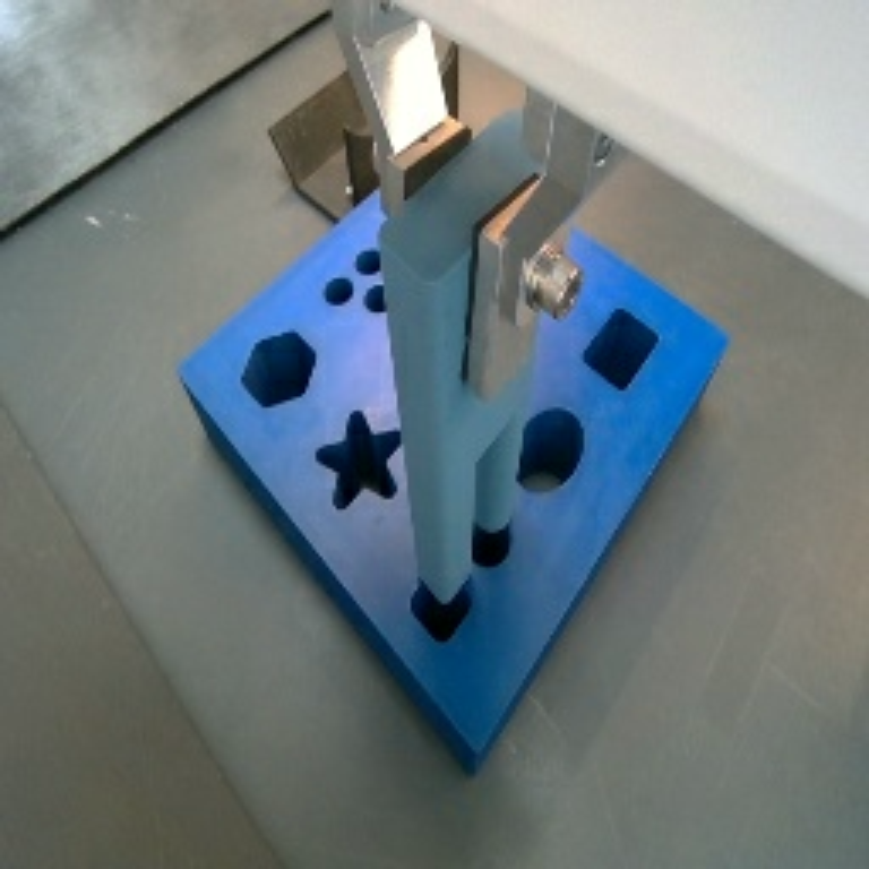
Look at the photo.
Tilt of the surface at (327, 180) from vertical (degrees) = 89
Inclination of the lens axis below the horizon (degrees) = 56
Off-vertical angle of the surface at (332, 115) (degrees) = 35
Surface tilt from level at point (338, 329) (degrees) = 1
